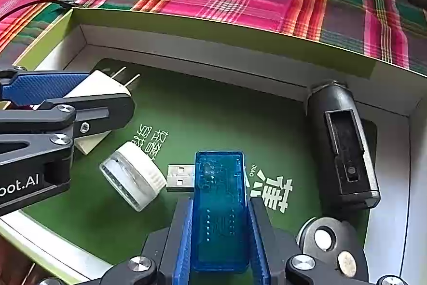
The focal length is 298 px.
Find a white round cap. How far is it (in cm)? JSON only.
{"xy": [134, 175], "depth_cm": 11.8}
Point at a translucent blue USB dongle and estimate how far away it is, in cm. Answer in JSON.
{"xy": [221, 209], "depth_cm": 11.6}
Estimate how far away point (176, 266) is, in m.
0.076
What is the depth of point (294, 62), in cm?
15.6
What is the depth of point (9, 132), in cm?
8.3
